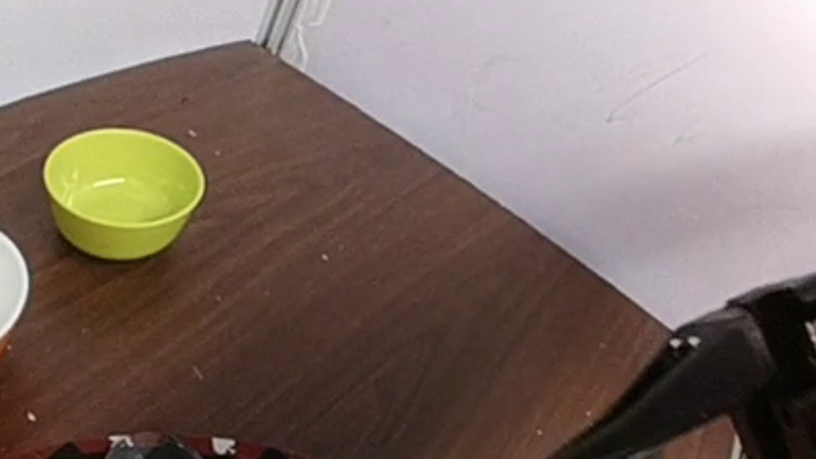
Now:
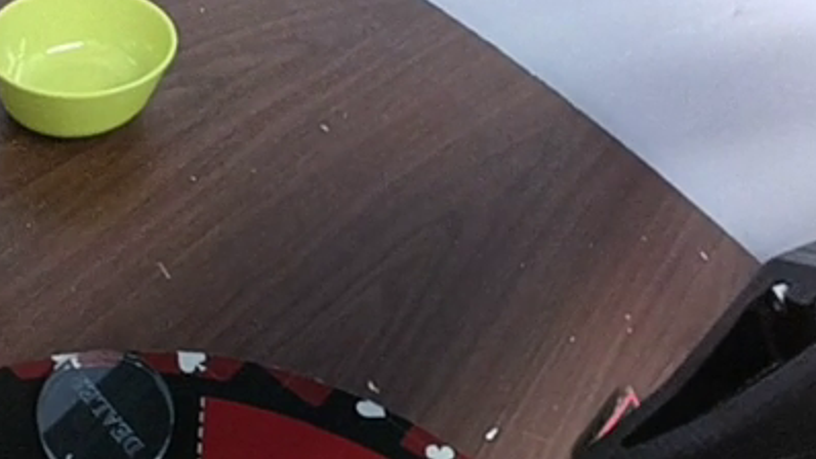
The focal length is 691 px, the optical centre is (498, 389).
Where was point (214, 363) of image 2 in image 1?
[242, 447]
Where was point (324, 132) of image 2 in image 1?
[325, 260]
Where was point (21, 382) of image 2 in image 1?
[85, 455]
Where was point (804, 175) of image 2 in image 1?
[747, 280]
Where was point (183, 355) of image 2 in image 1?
[216, 440]
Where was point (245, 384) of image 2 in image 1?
out of view
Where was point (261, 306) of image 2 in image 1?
[278, 403]
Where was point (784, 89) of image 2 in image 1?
[723, 204]
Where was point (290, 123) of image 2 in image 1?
[296, 253]
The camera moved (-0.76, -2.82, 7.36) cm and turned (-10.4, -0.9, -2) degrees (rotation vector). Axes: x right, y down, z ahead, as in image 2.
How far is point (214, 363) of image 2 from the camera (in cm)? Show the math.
Match in image 1: (242, 447)
Lens distortion: too large to triangulate
Depth ≈ 30.7 cm
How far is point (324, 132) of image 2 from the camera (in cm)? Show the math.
Match in image 1: (325, 260)
Lens distortion: too large to triangulate
Depth ≈ 42.4 cm
